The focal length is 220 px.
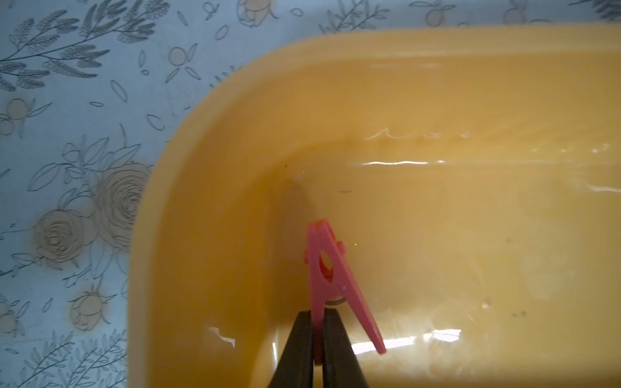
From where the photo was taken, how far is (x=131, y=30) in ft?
0.36

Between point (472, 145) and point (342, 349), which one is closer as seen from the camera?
point (342, 349)

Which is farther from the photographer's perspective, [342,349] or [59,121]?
[59,121]

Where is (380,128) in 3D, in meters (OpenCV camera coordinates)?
(0.029, -0.027, 0.095)

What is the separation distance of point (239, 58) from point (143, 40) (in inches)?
1.98

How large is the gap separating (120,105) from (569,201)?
0.22 meters

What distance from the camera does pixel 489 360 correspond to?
10.0 cm

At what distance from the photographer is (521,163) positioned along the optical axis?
0.323 ft

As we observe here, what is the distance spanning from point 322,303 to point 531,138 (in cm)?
11.3

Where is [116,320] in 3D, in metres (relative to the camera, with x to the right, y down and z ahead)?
(-0.103, 0.062, 0.114)

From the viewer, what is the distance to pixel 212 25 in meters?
0.11

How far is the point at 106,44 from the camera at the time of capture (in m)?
0.11

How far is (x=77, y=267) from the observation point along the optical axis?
0.376 ft

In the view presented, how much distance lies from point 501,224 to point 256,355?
130 millimetres

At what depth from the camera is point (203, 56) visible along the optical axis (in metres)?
0.11

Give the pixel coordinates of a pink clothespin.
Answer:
[343, 285]

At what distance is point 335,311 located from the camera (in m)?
0.09

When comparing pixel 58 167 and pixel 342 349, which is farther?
pixel 58 167
